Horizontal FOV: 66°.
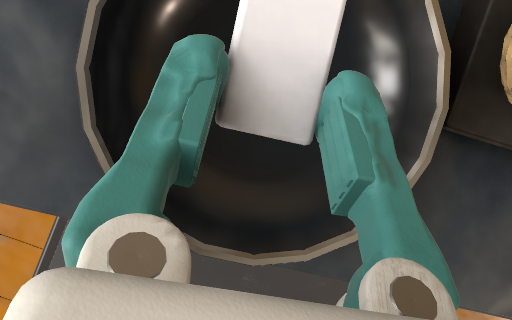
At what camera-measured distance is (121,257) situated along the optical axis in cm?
6.4

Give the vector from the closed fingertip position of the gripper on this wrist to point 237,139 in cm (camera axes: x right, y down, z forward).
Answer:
(-1.5, 1.1, 9.2)

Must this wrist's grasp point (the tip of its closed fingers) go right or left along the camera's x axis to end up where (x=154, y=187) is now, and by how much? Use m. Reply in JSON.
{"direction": "left", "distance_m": 0.025}

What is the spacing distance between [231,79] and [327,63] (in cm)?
2.9

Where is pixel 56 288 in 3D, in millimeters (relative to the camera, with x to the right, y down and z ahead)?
(-23, 15, 45)

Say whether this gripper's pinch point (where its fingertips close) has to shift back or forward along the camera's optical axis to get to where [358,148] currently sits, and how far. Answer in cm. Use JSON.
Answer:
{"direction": "back", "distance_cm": 2.2}

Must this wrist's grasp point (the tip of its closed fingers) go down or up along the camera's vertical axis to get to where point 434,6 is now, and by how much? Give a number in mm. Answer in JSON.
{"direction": "up", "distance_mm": 44}

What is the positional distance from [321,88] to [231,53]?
28 mm

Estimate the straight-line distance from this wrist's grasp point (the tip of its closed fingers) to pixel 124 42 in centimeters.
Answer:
9.5

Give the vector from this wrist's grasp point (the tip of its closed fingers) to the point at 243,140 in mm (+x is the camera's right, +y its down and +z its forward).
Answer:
(-12, 12, 92)

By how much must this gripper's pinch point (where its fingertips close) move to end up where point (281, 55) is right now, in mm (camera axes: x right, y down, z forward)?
(2, -8, -7)

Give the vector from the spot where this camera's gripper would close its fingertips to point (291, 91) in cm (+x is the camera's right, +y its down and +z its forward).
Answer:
(0.5, 0.2, -0.5)

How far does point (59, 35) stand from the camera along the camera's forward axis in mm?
196

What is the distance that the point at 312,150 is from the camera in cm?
21.9

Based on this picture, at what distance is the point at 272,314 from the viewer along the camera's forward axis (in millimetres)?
49

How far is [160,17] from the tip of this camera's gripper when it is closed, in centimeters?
9.6

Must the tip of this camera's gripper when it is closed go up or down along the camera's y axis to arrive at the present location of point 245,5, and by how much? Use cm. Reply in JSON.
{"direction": "up", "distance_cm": 2.1}

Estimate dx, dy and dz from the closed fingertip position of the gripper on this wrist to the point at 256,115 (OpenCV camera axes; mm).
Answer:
(-5, 9, -5)

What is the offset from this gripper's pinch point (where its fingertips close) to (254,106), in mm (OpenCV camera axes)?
(-6, 7, -6)

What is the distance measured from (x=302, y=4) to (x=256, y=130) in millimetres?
38
